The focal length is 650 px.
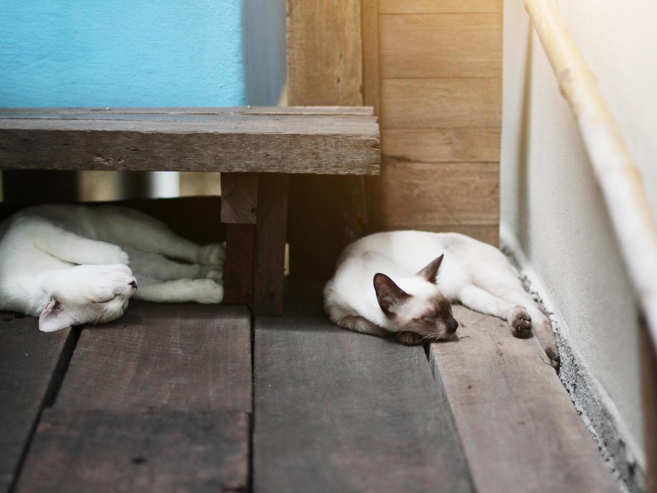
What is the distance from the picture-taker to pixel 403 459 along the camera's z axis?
1.68 meters

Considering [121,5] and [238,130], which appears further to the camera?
[121,5]

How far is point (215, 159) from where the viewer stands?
2.33m

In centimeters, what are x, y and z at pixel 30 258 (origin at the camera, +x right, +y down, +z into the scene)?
(-113, 5, 248)

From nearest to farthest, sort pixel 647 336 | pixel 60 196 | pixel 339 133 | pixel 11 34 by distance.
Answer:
pixel 647 336 < pixel 339 133 < pixel 11 34 < pixel 60 196

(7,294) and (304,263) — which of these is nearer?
(7,294)

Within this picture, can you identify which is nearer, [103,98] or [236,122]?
[236,122]

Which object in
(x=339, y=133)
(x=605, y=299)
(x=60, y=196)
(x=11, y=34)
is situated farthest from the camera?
(x=60, y=196)

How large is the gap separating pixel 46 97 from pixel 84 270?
1344 millimetres

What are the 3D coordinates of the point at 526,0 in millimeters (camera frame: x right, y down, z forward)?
(754, -938, 2468)

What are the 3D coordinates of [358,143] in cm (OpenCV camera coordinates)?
(11, -36, 230)

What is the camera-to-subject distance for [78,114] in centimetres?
282

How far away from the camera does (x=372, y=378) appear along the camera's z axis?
2.17 metres

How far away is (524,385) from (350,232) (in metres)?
1.44

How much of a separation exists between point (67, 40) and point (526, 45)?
2.24 m

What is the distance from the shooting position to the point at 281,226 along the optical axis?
265 centimetres

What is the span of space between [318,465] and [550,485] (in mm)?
563

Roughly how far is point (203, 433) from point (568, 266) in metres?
1.41

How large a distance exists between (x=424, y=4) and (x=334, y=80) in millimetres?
574

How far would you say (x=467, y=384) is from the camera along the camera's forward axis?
2.03m

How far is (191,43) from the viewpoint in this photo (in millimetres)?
3242

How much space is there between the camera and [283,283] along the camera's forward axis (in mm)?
2774

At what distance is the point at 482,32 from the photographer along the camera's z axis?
3.20 m
